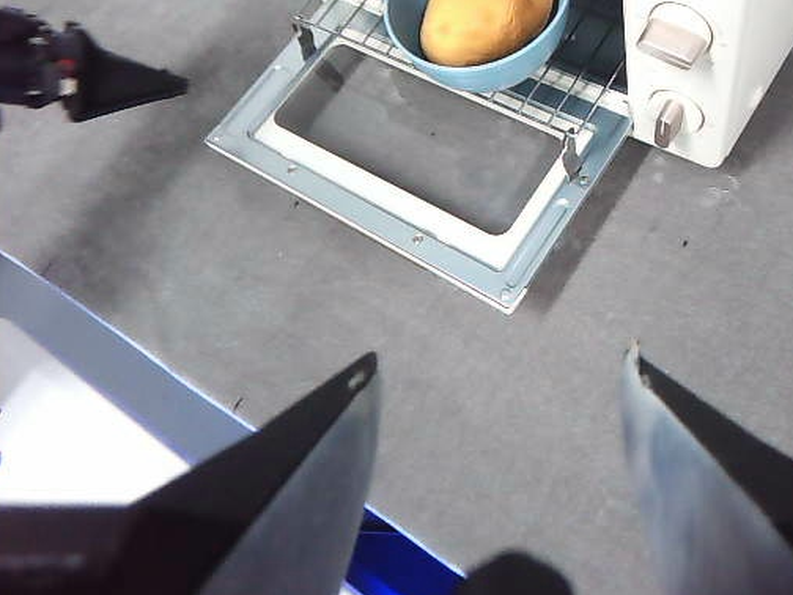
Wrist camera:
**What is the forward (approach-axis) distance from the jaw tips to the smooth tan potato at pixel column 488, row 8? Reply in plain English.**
The along-axis distance from the fingertips to the smooth tan potato at pixel column 488, row 8 works out to 0.336 meters.

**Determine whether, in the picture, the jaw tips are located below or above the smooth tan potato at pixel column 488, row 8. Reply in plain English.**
The jaw tips appear below the smooth tan potato at pixel column 488, row 8 in the picture.

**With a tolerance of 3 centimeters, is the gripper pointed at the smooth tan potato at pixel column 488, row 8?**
No.

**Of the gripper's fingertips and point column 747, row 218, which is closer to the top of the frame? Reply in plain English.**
Point column 747, row 218 is nearer the top of the frame than the gripper's fingertips.

